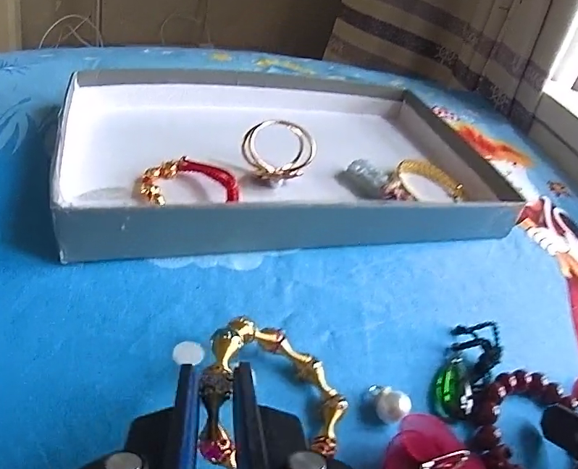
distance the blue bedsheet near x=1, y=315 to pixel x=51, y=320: 2 centimeters
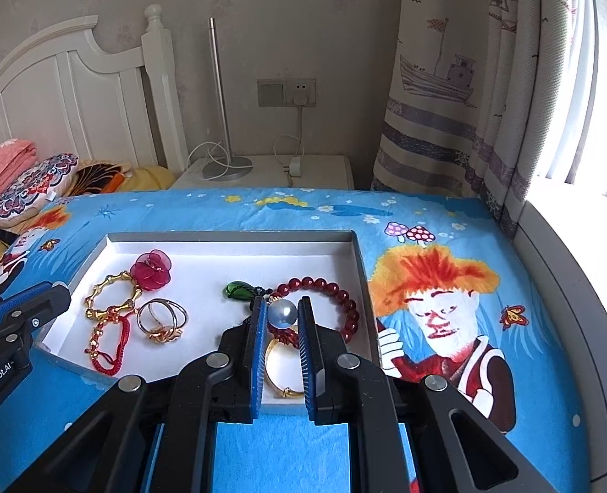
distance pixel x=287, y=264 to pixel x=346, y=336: 10 centimeters
